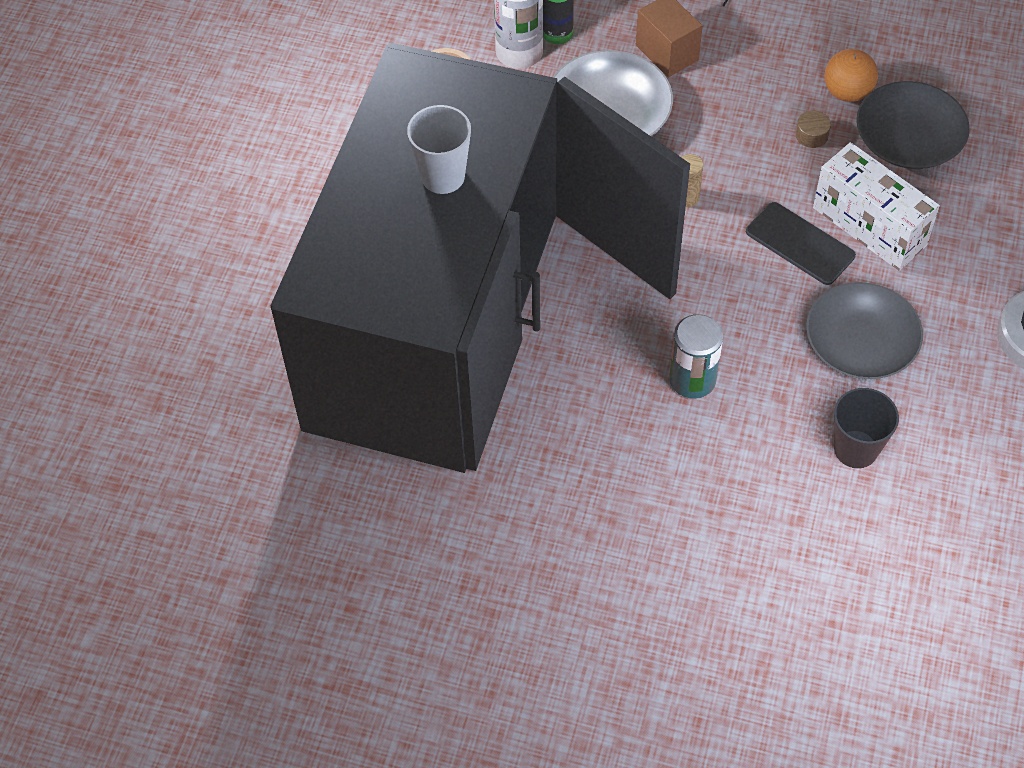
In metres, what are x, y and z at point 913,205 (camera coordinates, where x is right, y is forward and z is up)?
(0.573, 2.478, 0.255)

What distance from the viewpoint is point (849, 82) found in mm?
2653

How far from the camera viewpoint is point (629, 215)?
96.12 inches

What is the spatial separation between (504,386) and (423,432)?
17.3cm

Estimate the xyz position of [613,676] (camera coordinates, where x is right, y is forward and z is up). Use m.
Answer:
(0.130, 2.220, -0.374)

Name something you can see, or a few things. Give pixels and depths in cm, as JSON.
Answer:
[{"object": "box", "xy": [668, 35], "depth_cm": 268.1}, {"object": "cup", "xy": [863, 426], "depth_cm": 238.6}]

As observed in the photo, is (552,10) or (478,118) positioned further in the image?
(552,10)

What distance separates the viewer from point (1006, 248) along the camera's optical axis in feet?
8.39

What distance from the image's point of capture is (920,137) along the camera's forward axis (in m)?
2.67

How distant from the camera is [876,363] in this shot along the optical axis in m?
2.45

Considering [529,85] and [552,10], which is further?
[552,10]

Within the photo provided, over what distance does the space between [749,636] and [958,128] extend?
903 mm

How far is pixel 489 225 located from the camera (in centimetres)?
222.0

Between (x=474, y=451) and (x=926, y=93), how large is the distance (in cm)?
94.4

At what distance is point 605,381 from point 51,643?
0.83 m

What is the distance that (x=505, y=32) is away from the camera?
269.6 cm

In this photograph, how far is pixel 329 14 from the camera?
9.272 feet

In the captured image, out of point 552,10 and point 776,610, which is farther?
point 552,10
